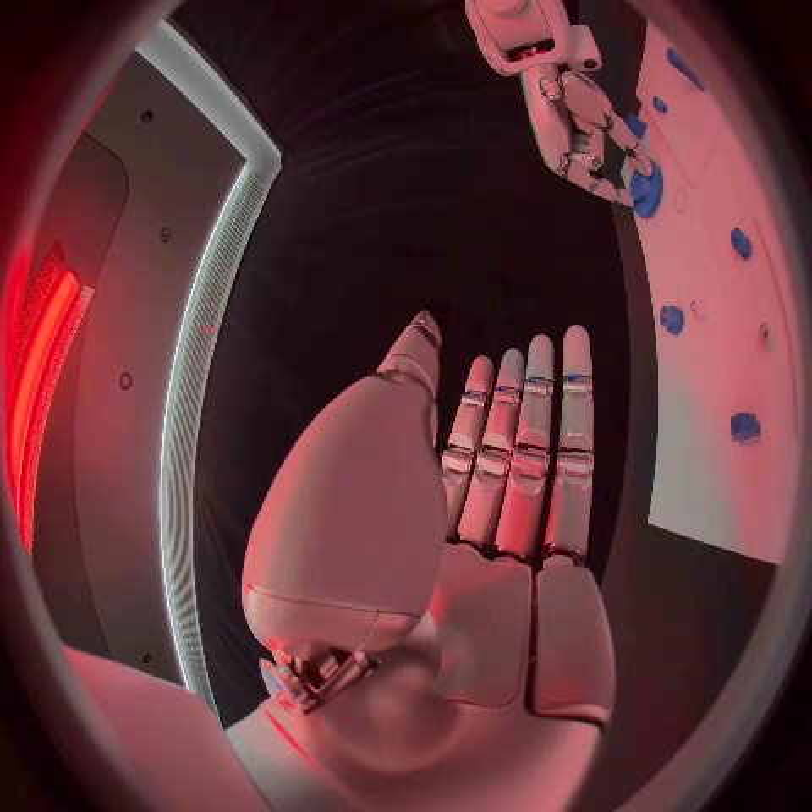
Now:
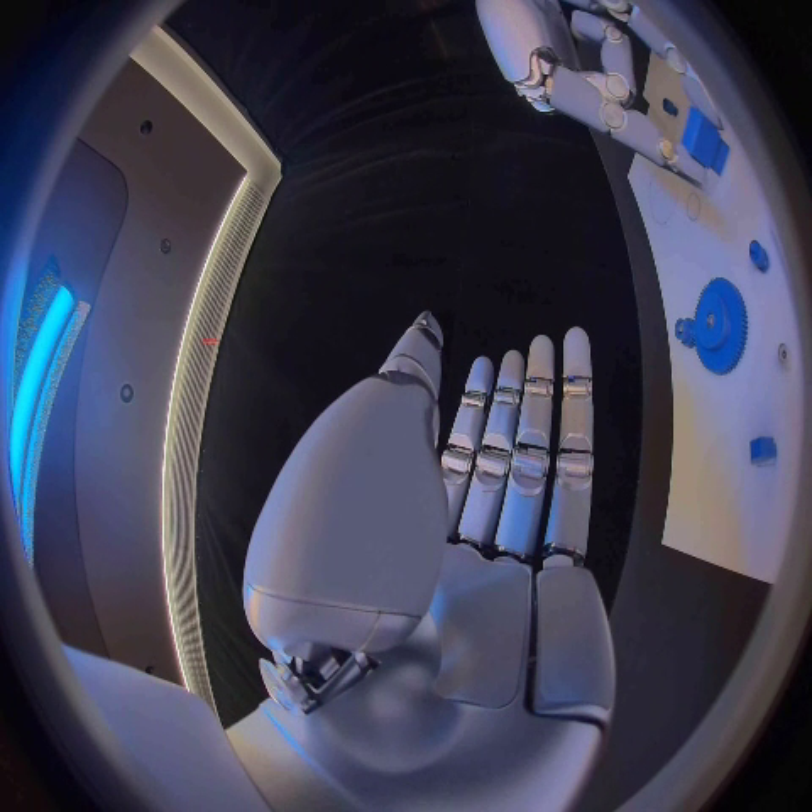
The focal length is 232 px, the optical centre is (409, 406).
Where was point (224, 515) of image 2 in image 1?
[221, 502]
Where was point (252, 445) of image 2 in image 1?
[250, 433]
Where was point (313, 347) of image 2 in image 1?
[312, 336]
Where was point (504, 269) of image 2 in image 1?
[502, 264]
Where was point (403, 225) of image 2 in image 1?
[402, 218]
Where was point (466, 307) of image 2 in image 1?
[462, 300]
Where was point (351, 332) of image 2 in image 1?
[349, 322]
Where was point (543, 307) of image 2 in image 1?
[539, 302]
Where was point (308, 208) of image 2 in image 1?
[308, 199]
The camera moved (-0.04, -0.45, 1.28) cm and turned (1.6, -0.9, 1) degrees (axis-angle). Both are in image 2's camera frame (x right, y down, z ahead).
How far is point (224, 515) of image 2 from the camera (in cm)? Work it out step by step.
Match in image 1: (221, 502)
Lens distortion: too large to triangulate
Depth by eye ≈ 76.8 cm
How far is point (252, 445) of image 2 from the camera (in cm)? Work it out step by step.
Match in image 1: (250, 433)
Lens distortion: too large to triangulate
Depth by eye ≈ 76.3 cm
